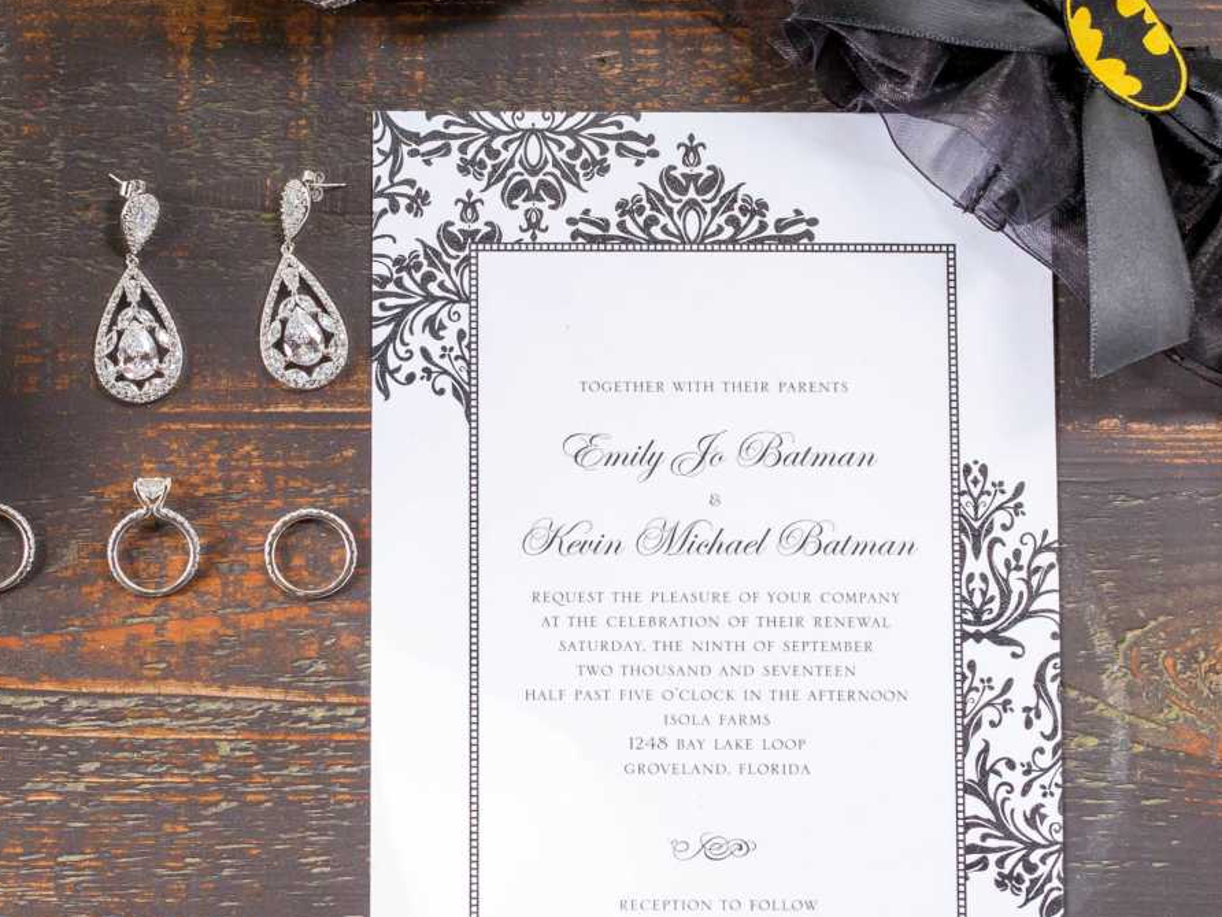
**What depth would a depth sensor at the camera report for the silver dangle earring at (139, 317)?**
405 millimeters

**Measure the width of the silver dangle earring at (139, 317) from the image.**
15 millimeters

